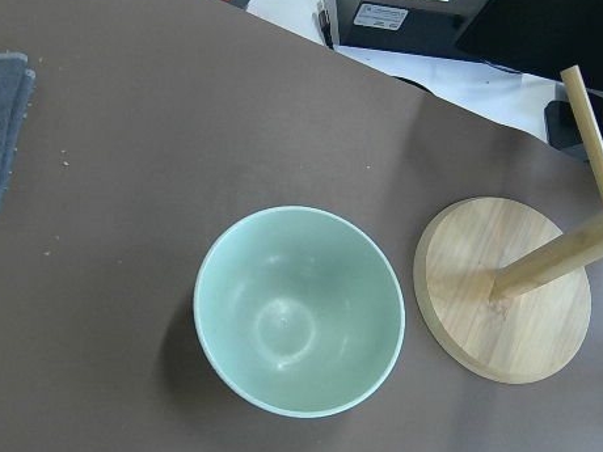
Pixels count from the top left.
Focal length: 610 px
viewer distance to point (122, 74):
467 mm.
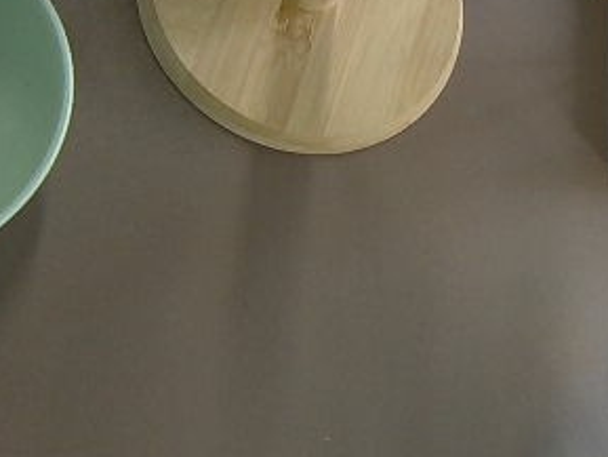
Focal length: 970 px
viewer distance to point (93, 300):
396 mm.
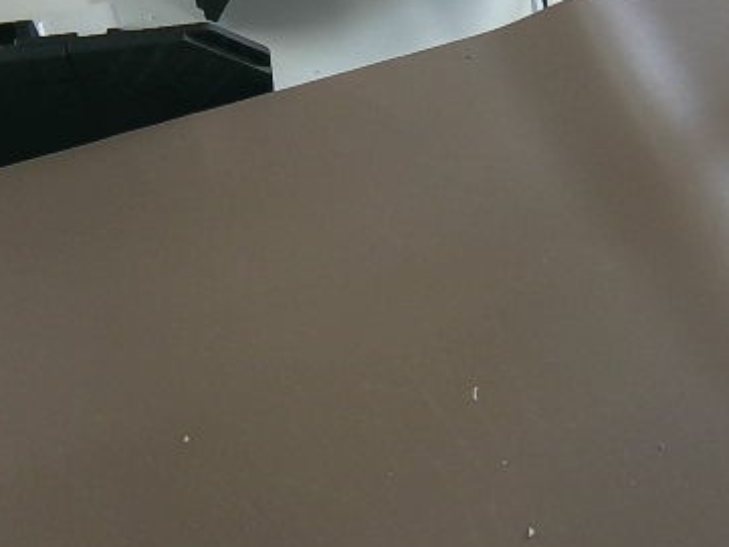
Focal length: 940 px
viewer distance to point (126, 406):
478 mm.
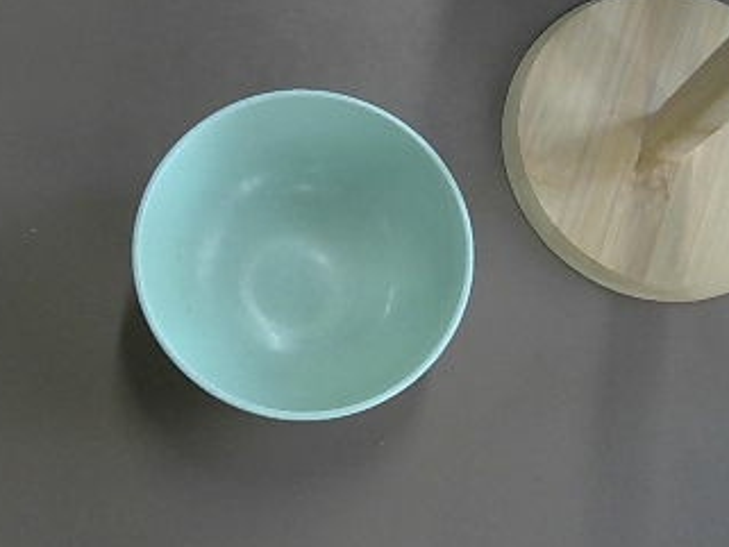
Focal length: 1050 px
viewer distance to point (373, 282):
454 mm.
